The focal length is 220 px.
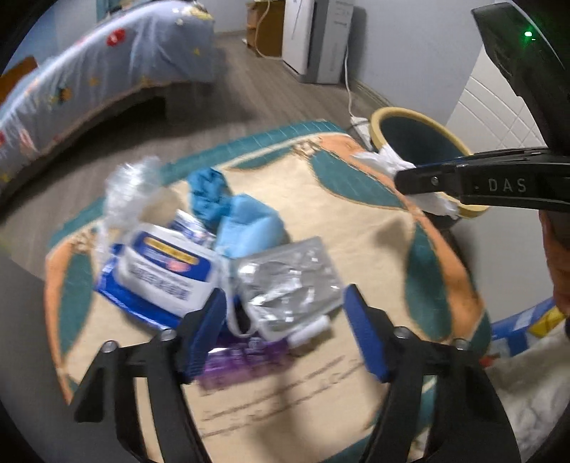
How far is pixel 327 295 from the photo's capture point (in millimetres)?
181

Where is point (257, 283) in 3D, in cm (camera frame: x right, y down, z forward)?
(-1.9, 3.4, 14.9)

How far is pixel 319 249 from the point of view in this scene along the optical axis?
19.9 cm

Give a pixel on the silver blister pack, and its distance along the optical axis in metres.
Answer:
[288,281], 0.169 metres

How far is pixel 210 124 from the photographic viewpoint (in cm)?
70.2

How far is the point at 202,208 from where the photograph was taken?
20.6 cm

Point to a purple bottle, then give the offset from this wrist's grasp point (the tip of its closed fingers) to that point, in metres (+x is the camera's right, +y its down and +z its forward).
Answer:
(242, 359), offset (-0.031, 0.057, 0.010)

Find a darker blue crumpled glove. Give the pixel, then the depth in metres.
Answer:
(206,192), 0.204 metres

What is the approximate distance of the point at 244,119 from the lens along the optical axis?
726 millimetres

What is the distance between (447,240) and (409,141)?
326 millimetres

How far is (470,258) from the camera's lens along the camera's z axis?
1.502 feet

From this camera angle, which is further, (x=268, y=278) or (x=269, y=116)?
(x=269, y=116)

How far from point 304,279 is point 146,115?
105.3cm

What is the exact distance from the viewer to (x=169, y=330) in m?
0.072

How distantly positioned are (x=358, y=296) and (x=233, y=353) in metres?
0.101

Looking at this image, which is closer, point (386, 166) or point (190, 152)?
point (386, 166)

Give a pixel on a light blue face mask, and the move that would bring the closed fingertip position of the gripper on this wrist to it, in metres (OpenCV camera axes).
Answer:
(249,224), offset (-0.030, -0.044, 0.051)

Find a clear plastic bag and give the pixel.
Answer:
(131, 185)

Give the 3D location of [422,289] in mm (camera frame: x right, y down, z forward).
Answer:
(141, 56, 189)

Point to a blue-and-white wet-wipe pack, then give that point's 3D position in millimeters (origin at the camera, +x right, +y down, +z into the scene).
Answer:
(164, 274), at (-99, 32, 158)

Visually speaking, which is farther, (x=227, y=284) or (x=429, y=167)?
(x=227, y=284)

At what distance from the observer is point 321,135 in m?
0.287

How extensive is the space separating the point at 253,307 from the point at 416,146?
1.556ft
